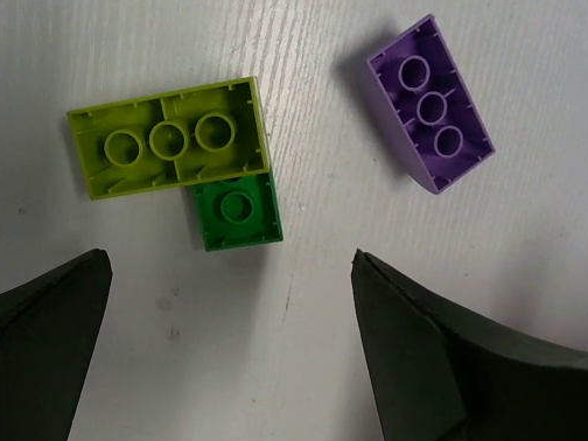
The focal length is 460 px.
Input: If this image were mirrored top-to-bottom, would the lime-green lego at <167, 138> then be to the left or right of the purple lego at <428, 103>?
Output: Left.
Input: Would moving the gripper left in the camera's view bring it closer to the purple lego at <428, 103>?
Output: No.
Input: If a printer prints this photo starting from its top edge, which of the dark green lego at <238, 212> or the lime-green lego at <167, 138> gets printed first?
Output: The lime-green lego.
